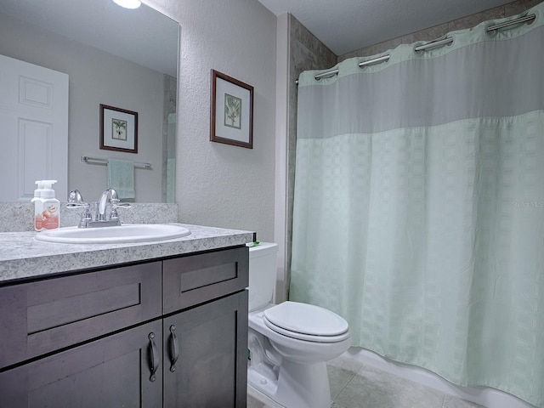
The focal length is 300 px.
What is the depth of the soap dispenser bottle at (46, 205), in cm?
105.9
